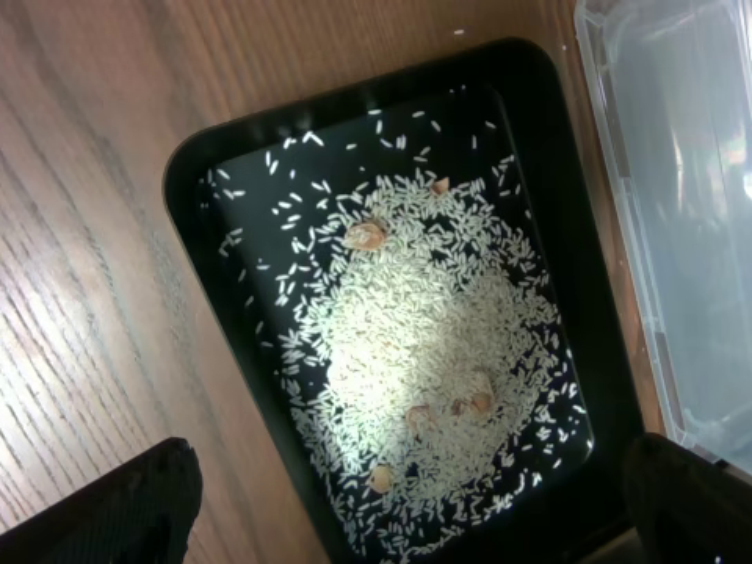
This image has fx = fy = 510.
**Question:** In order to align with the black tray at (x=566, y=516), should the arm translate left or right?
**Answer:** right

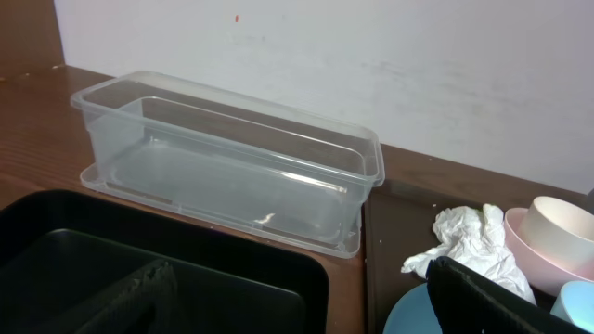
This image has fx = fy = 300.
**Question:** In order to align with the bowl at (x=555, y=228), should the arm translate left or right?
**Answer:** right

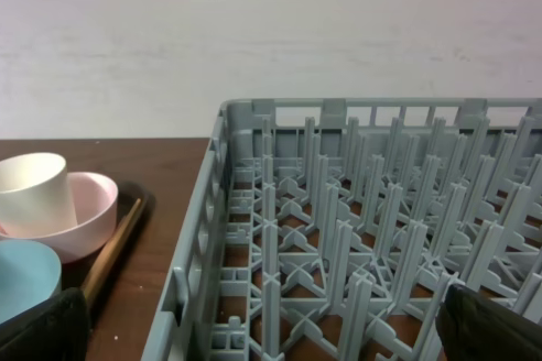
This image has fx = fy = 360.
**Question:** In order to align with the chopstick, should the arm translate left or right?
**Answer:** left

